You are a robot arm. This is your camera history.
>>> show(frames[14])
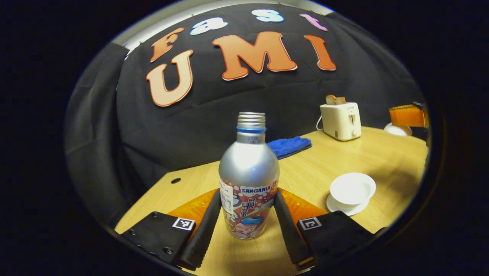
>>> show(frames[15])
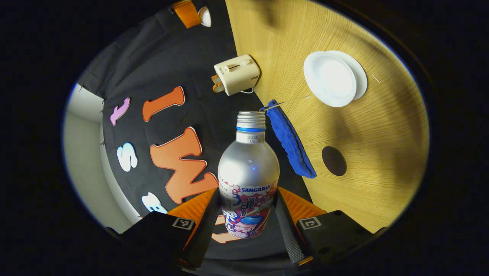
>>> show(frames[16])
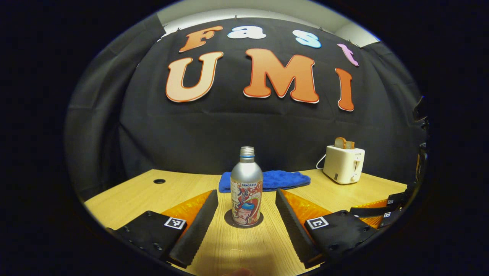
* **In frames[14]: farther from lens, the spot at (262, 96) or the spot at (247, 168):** the spot at (262, 96)
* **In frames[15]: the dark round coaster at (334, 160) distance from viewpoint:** 25.2 cm
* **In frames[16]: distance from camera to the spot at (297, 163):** 57.3 cm
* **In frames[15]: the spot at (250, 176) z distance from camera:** 9.6 cm
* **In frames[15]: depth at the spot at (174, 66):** 45.2 cm
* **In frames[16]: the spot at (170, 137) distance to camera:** 49.9 cm
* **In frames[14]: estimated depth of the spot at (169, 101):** 47.7 cm
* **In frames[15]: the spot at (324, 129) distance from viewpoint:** 25.2 cm
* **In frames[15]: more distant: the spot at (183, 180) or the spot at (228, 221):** the spot at (183, 180)
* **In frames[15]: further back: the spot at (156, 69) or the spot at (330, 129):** the spot at (156, 69)
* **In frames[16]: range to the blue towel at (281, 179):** 45.2 cm
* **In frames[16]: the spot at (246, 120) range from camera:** 51.1 cm
